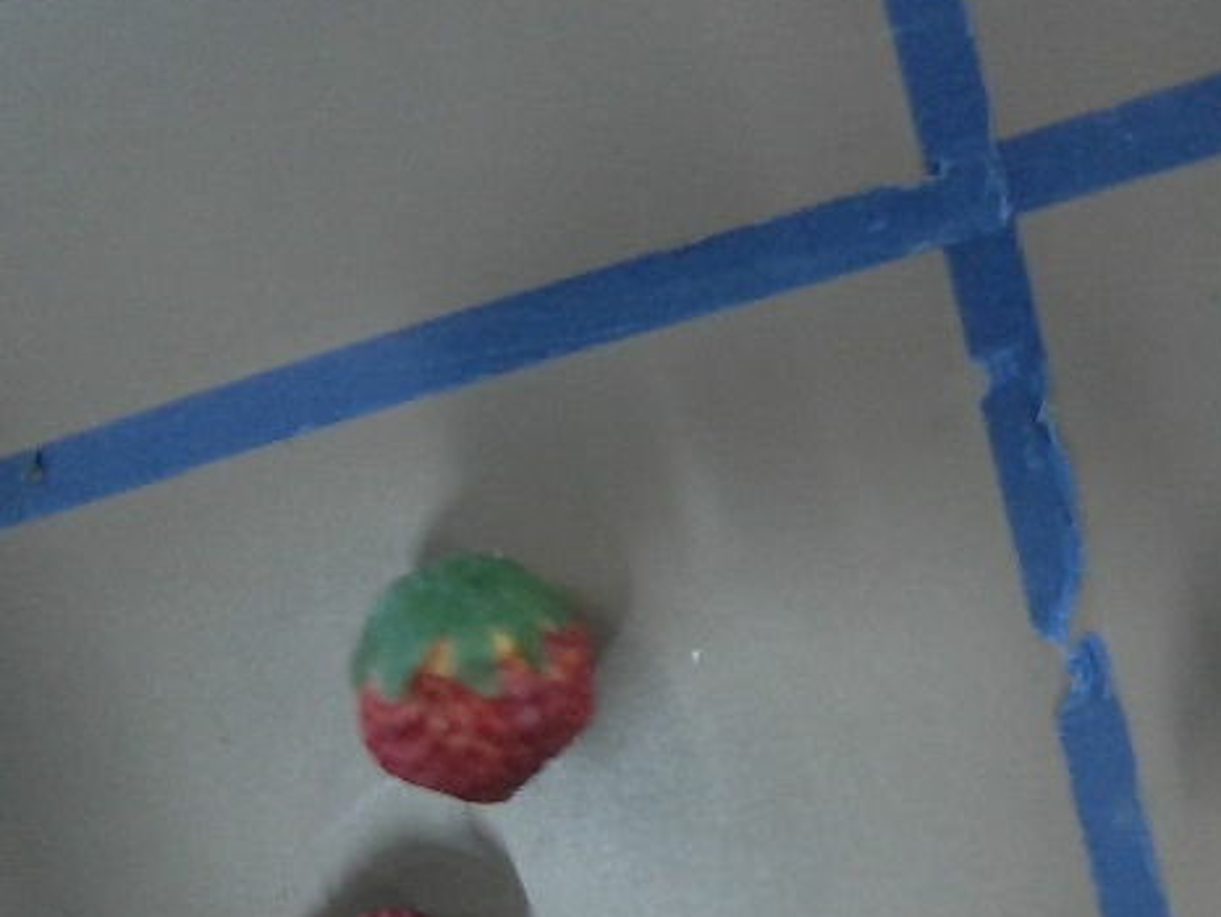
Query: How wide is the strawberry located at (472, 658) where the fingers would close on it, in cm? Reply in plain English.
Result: It's about 3.3 cm across.
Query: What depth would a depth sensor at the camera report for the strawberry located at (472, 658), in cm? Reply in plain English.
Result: Roughly 16.3 cm.
